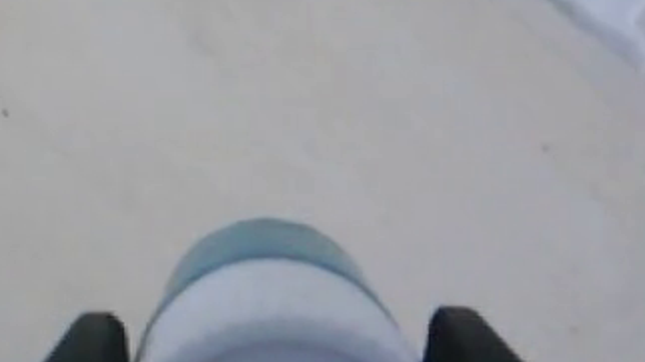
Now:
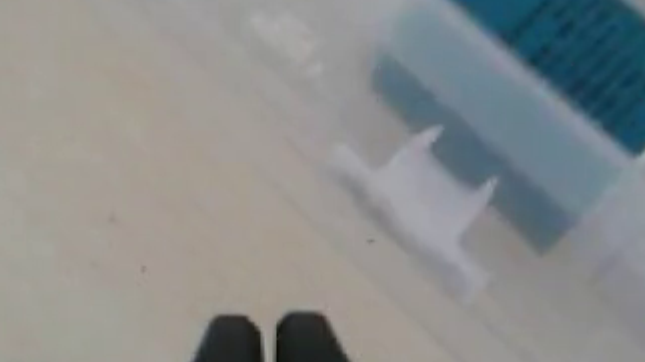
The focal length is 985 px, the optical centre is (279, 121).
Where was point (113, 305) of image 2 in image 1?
out of view
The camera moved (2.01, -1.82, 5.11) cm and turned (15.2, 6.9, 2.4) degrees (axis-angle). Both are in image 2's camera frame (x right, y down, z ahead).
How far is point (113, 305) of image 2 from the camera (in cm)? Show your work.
In image 1: out of view, so can't triangulate
Depth ~ 31.0 cm
